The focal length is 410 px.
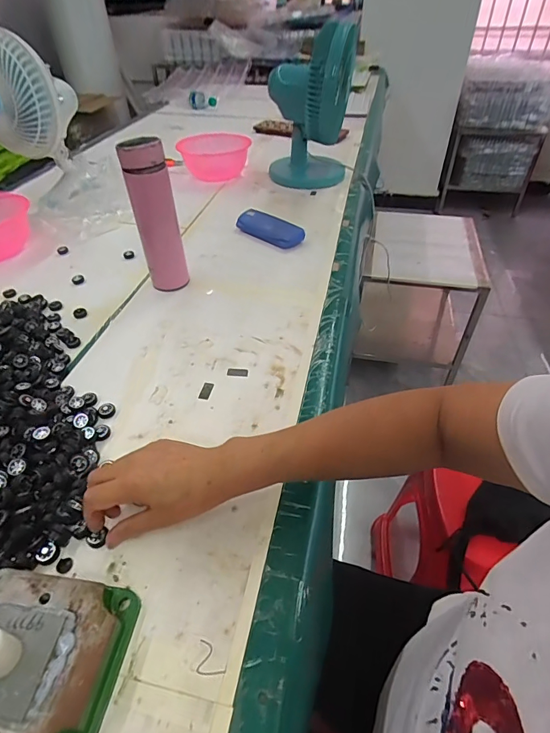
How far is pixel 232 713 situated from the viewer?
299 mm

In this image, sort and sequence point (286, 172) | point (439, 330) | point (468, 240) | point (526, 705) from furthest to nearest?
1. point (439, 330)
2. point (468, 240)
3. point (286, 172)
4. point (526, 705)

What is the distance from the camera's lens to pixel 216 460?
0.370 m

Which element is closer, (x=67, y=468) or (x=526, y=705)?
(x=526, y=705)

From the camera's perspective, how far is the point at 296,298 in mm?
672

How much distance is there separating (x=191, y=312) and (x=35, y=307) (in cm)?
24.5

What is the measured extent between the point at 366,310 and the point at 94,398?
1.151 metres

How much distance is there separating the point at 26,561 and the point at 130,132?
1369 millimetres

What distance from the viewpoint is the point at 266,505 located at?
0.413 m

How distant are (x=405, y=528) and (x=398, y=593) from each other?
705 millimetres

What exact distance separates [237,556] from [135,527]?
9.6 centimetres

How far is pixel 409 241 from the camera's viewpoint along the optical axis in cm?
142.5

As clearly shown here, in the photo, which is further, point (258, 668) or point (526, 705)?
point (258, 668)

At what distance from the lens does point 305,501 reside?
1.365ft

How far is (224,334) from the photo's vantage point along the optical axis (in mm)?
609

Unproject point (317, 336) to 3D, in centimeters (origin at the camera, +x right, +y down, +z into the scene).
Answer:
(6.3, -4.4, 60.5)

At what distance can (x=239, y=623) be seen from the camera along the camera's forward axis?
1.114ft

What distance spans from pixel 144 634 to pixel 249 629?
0.280 ft

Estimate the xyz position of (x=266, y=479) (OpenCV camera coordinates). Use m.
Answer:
(-0.008, 0.103, 0.374)

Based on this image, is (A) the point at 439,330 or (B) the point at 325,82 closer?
(B) the point at 325,82

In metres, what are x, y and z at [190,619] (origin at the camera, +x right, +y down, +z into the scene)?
(-0.071, 0.212, 0.342)

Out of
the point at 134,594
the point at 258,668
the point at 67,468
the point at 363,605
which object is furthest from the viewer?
the point at 363,605

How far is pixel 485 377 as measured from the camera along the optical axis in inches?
68.06
